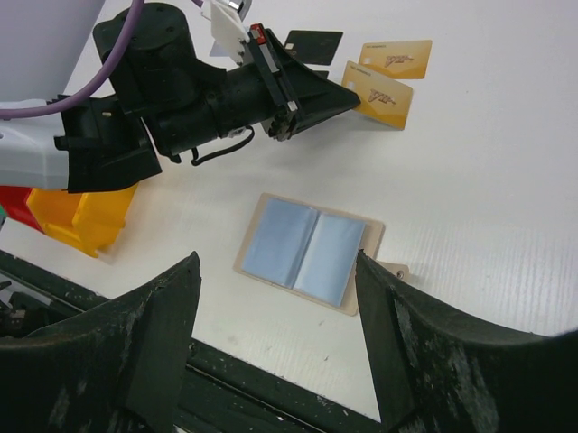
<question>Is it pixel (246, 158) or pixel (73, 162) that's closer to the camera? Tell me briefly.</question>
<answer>Pixel (73, 162) is nearer the lens.</answer>
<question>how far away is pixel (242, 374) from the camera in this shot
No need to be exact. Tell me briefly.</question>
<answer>Somewhere near 40 cm.</answer>
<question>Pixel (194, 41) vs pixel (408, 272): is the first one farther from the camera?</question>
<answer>yep</answer>
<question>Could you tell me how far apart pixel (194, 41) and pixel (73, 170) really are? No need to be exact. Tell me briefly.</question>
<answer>40 cm or so.</answer>
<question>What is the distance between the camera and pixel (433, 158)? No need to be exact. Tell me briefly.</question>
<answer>It's roughly 38 cm from the lens.</answer>
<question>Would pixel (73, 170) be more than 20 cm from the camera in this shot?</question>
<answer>yep</answer>
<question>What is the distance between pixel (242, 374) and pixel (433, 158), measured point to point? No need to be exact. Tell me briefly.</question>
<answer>Roughly 32 cm in a straight line.</answer>
